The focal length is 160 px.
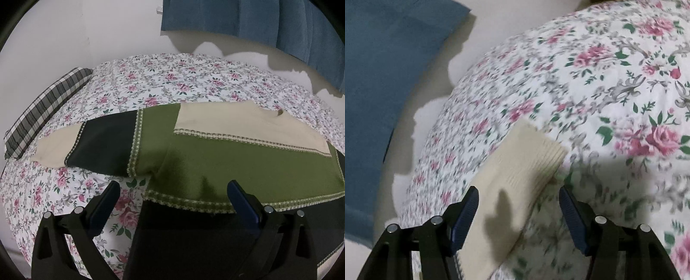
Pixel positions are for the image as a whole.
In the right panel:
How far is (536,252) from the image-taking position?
0.355 feet

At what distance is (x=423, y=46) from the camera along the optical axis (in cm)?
52.6

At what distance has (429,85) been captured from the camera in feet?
2.210

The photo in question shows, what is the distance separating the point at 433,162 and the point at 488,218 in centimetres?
31.2

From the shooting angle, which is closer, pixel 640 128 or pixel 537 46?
pixel 640 128

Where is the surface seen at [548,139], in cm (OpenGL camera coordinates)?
(3.0, 0.1, -15.4)

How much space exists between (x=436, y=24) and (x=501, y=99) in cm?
63.1

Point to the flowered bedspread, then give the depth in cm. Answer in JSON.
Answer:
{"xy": [637, 88], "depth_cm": 10.3}

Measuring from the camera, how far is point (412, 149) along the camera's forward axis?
2.253 ft

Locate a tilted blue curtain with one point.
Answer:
(362, 70)

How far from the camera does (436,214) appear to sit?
0.277m

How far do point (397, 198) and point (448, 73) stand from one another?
71.6 cm

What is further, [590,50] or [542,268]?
[590,50]

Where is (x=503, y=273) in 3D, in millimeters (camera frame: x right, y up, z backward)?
(-14, -128, -117)

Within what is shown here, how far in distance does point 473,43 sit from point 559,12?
2.293 feet

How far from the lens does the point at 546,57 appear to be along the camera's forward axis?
223mm

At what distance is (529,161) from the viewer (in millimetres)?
159

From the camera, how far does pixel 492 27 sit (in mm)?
767

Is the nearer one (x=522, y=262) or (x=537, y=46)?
(x=522, y=262)
